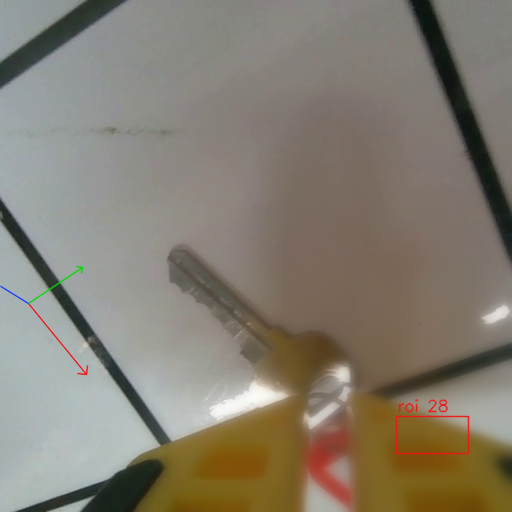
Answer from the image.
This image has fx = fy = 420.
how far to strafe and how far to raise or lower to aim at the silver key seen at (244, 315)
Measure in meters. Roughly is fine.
0.02 m left, 0.02 m up
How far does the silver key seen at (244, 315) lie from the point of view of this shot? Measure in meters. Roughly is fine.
~0.10 m
